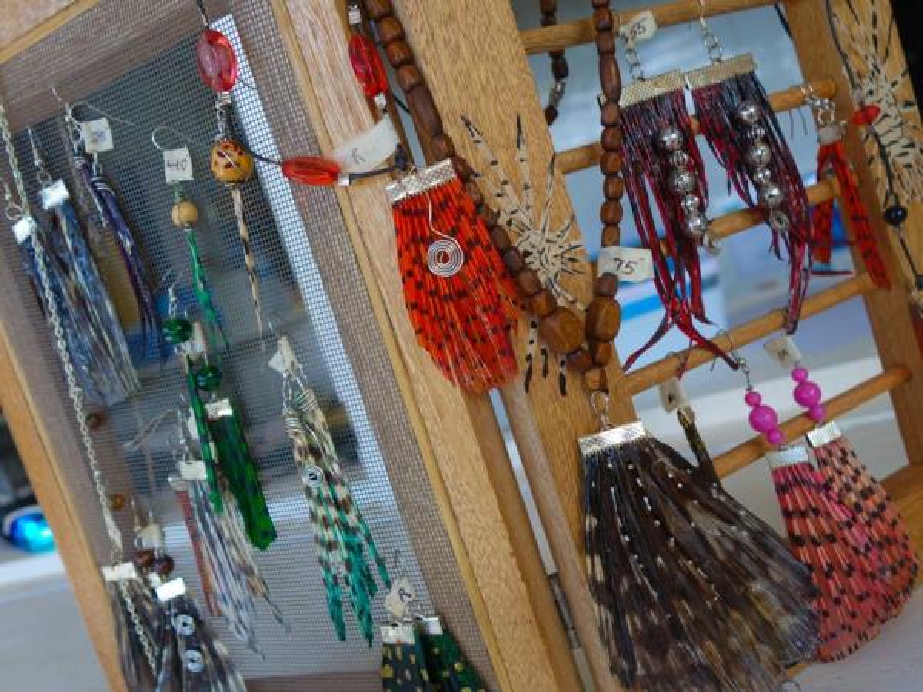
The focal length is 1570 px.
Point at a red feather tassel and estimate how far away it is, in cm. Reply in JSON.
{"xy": [456, 297], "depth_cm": 46.8}
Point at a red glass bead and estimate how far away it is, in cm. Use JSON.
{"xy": [216, 60], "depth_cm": 47.5}
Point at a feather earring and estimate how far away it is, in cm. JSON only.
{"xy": [329, 503], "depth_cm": 50.6}
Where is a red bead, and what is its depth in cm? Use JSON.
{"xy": [368, 66], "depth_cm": 46.3}
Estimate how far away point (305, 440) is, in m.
0.503
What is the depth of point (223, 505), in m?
0.528
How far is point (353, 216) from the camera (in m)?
0.478
